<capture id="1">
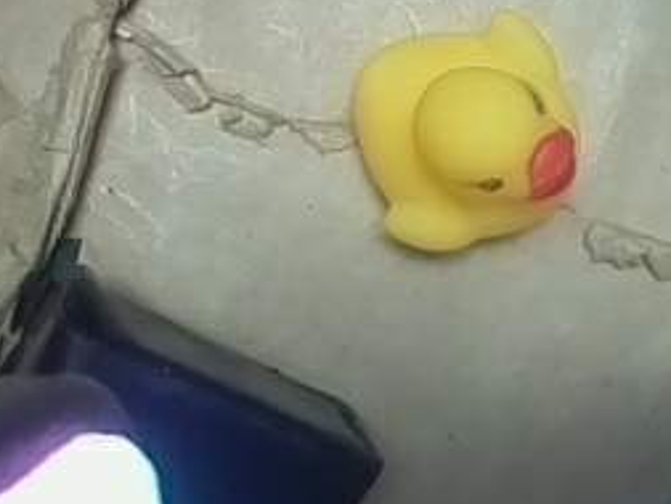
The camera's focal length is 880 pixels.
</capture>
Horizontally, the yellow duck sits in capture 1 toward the right.
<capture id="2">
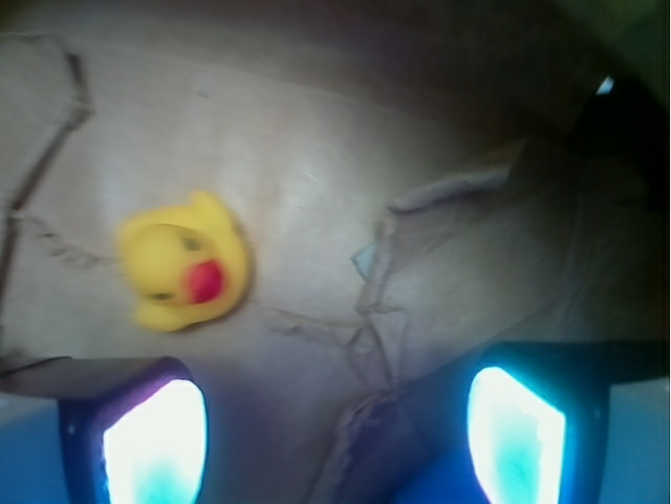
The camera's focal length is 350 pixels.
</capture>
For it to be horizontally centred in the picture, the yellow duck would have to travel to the right.
